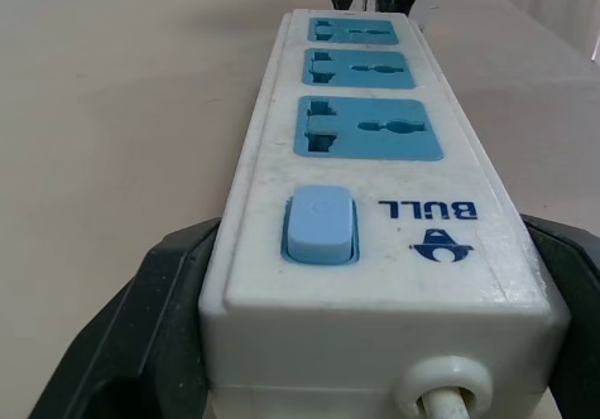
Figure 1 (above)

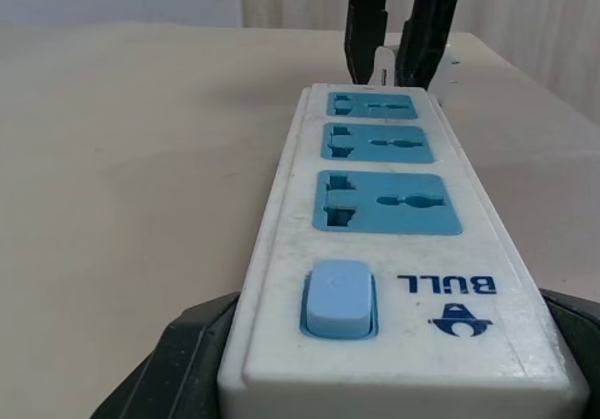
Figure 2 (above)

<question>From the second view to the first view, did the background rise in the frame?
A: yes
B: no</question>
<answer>A</answer>
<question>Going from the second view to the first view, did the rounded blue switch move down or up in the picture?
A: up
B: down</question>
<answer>A</answer>
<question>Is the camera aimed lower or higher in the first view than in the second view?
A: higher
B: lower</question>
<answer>B</answer>
